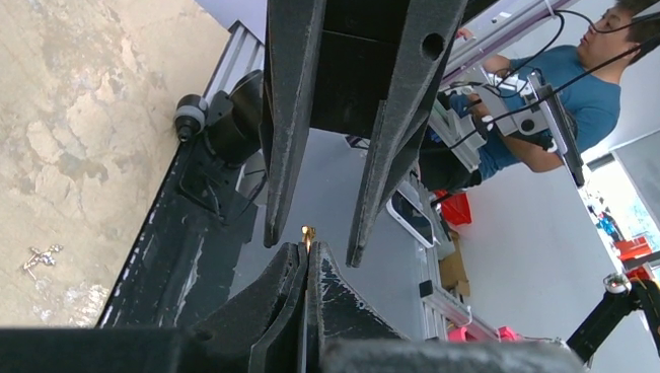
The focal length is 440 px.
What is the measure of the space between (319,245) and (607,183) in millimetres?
3048

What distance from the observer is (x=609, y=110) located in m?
1.31

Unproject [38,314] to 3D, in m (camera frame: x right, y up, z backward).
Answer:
(-0.226, -0.099, -0.336)

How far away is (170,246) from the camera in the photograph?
449 mm

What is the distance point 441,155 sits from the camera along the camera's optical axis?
1436mm

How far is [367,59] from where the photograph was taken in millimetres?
181

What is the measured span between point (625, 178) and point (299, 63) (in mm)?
3038

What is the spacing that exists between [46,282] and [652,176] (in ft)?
9.88

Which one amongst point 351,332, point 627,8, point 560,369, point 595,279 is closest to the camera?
point 560,369

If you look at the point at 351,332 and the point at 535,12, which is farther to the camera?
the point at 535,12

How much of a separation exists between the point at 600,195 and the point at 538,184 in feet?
1.16

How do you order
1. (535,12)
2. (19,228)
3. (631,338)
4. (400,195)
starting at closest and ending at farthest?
(19,228), (535,12), (400,195), (631,338)

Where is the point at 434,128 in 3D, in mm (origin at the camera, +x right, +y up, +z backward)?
(327, 184, -1362)

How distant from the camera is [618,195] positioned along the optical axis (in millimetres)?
2594

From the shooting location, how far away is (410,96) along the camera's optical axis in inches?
5.93

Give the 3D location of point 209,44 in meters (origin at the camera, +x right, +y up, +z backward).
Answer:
(-0.189, 0.223, -0.674)

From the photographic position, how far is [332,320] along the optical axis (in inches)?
3.13

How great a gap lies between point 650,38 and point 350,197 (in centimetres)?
109.7

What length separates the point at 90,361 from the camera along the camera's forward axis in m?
0.03

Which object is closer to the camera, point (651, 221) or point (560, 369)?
point (560, 369)

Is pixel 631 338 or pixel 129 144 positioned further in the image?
pixel 631 338

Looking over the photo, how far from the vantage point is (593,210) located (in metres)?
2.59

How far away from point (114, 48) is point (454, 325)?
76.8cm
